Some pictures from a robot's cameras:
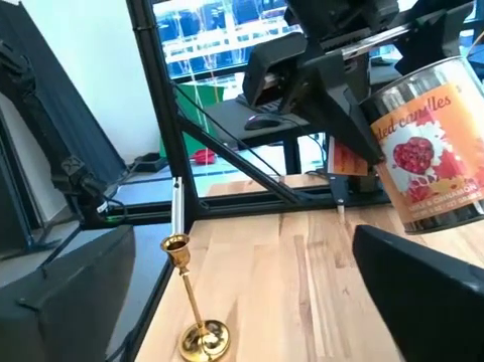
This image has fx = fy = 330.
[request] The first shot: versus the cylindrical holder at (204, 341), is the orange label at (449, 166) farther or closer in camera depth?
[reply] closer
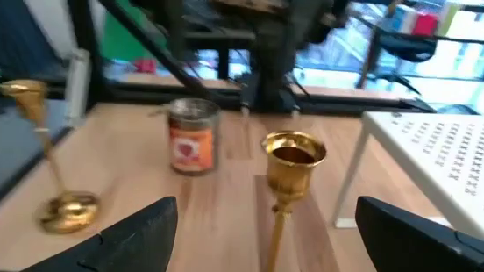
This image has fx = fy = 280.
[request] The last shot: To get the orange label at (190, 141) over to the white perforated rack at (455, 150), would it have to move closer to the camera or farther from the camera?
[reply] closer
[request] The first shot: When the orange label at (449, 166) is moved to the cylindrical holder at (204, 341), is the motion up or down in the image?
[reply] down
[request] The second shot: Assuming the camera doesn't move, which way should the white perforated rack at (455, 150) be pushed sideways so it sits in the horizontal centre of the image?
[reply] left
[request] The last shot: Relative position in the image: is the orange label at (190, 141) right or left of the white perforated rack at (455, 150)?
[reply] left
